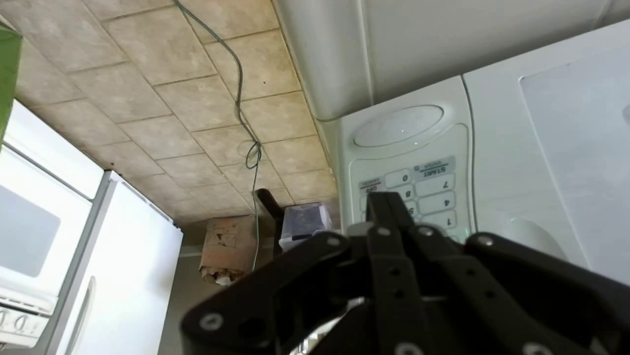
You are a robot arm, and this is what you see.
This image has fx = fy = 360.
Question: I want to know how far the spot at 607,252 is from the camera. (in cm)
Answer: 17 cm

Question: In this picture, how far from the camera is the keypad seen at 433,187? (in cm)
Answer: 22 cm

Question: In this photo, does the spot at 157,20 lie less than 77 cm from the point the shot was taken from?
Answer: no

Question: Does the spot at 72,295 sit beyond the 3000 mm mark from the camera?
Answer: no

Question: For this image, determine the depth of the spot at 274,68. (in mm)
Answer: 1476 mm

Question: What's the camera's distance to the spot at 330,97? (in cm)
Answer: 29 cm

